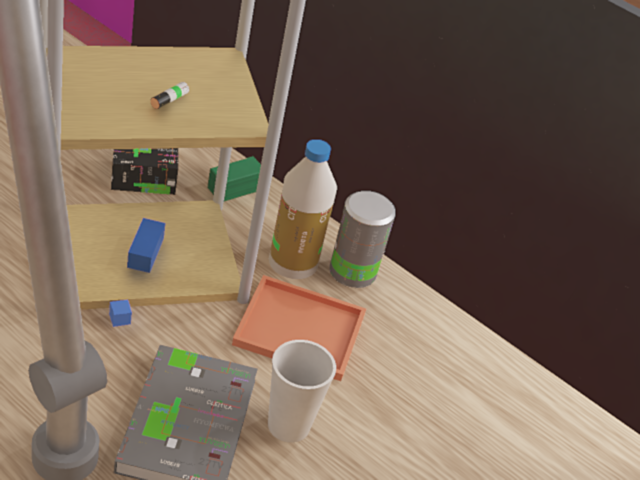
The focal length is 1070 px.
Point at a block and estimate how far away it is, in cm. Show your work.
Pixel: (146, 245)
Edge pixels: (133, 240), (158, 250)
Apparent span = sqrt((158 - 133)^2 + (250 - 240)^2) = 27 px
Actual span ≈ 3.5 cm
Depth = focal length * actual span / apparent span = 1070 * 3.5 / 27 = 138.7 cm
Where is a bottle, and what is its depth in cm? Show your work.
Pixel: (303, 214)
Edge pixels: (279, 204), (329, 214)
Apparent span = sqrt((329 - 279)^2 + (214 - 204)^2) = 51 px
Actual span ≈ 6.5 cm
Depth = focal length * actual span / apparent span = 1070 * 6.5 / 51 = 136.4 cm
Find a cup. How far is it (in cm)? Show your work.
Pixel: (294, 399)
Edge pixels: (273, 434), (313, 343)
Apparent span = sqrt((313 - 273)^2 + (434 - 343)^2) = 99 px
Actual span ≈ 11.8 cm
Depth = focal length * actual span / apparent span = 1070 * 11.8 / 99 = 127.5 cm
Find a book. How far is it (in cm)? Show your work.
Pixel: (186, 418)
Edge pixels: (136, 407), (239, 435)
Apparent span = sqrt((239 - 136)^2 + (435 - 407)^2) = 107 px
Actual span ≈ 12.0 cm
Depth = focal length * actual span / apparent span = 1070 * 12.0 / 107 = 120.0 cm
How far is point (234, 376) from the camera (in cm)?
125.9
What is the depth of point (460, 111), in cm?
166.7
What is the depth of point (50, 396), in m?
1.04
